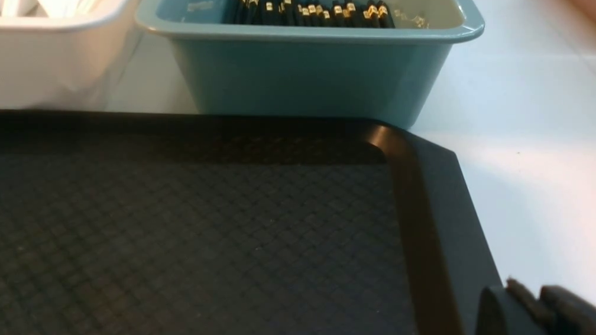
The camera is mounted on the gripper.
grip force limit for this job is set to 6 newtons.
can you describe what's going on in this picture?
a large black tray with a textured base sits on a pale surface and fills most of the view. behind it there's a blue-green bin holding a row of dark items with gold-coloured tips, and part of a white container on the left. a dark, blurry part of what's probably the gripper shows in the bottom right corner.
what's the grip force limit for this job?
the grip force limit is 6 newtons.
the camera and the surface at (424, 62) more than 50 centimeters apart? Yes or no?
no
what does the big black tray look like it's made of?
it looks like it's made of black plastic with a textured bottom.
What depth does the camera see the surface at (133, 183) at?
Looks like 35.5 centimeters.
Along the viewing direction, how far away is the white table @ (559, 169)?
37.1 centimeters from the camera.
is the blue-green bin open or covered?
it's open at the top, and you can see dark items inside.
